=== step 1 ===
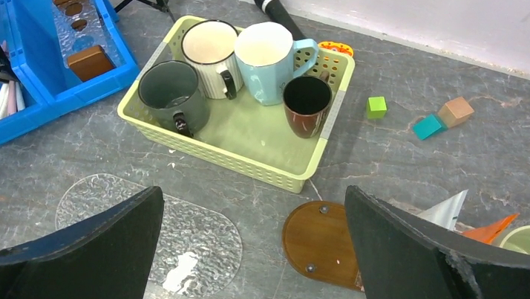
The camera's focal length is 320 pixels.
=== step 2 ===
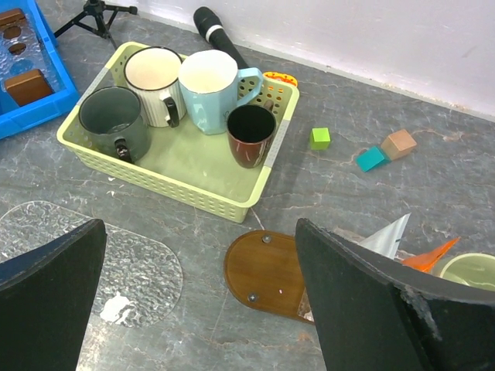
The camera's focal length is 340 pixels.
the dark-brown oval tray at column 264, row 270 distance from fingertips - 297 mm.
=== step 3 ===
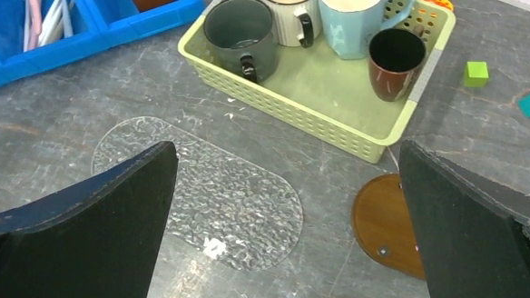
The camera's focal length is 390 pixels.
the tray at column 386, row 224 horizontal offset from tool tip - Right 104 mm.
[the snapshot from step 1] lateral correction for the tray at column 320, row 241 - Right 84 mm.
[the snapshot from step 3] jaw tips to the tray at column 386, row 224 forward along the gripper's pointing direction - 84 mm.
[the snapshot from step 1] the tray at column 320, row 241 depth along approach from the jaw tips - 91 mm.
